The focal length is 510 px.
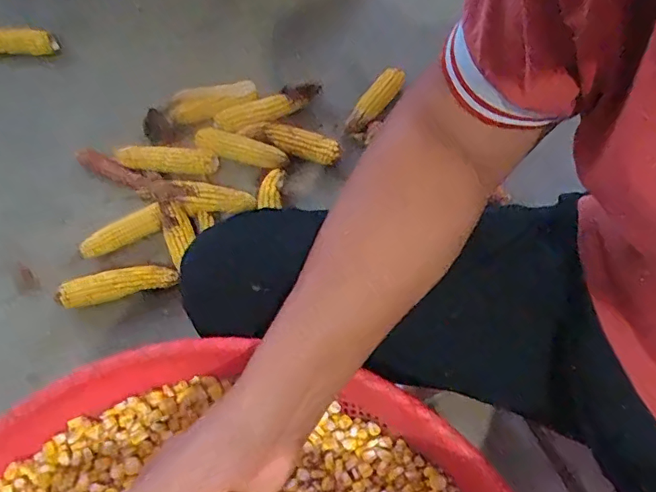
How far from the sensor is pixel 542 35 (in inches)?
9.62

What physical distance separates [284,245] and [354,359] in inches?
4.83

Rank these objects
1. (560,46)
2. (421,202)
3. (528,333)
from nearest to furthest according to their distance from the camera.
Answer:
1. (560,46)
2. (421,202)
3. (528,333)

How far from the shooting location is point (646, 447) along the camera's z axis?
0.401m

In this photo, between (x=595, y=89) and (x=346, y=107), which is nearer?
(x=595, y=89)

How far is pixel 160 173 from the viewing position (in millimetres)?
947

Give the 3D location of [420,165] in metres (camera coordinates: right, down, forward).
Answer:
(0.059, -0.052, 0.325)

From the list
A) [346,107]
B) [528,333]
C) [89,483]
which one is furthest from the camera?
[346,107]

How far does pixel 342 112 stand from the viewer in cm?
108.0

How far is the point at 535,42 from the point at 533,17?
1.2cm

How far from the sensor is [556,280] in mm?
419

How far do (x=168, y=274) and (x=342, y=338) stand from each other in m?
0.614

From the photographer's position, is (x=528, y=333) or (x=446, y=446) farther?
(x=528, y=333)

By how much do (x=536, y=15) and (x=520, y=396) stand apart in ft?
0.970

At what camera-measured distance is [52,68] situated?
1.003 m

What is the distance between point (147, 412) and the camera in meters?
0.391

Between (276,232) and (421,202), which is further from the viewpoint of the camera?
(276,232)

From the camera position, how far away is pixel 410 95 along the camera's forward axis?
34.7 cm

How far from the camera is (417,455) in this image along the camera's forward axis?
37.1cm

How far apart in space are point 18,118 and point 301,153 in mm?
624

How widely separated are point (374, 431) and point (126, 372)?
0.188 m

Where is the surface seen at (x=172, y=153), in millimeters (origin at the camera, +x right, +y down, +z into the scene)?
(-286, -170, 937)

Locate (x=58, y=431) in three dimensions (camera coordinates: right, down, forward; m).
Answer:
(-0.202, 0.139, 0.385)
